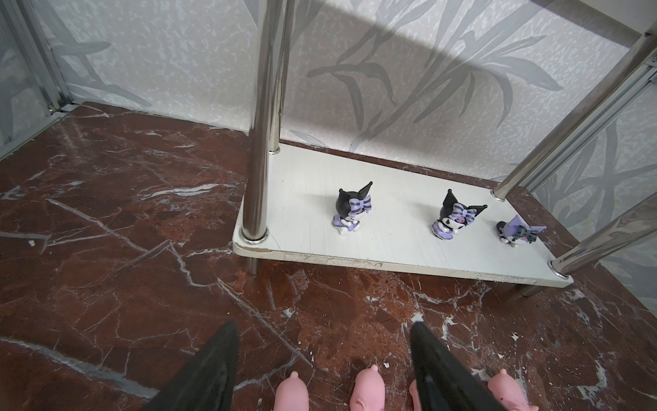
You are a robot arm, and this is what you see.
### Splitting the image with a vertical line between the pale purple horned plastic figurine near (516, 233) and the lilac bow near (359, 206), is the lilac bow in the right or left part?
left

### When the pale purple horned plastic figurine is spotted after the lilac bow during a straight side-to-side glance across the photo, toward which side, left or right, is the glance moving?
right

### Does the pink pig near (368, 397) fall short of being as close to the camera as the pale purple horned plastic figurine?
no

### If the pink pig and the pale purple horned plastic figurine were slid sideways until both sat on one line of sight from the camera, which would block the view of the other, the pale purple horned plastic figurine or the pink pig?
the pink pig

